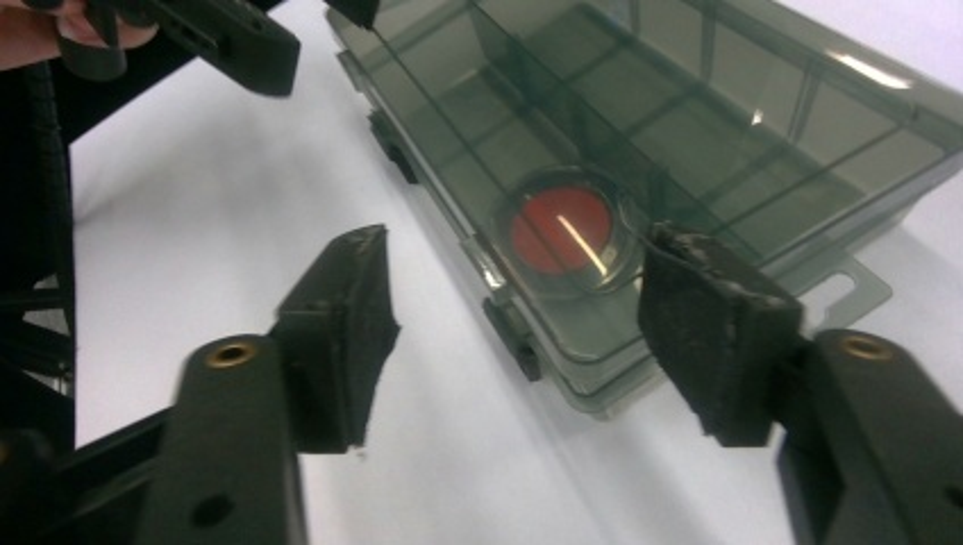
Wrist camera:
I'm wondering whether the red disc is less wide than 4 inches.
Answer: Yes
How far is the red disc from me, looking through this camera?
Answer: 8.1 inches
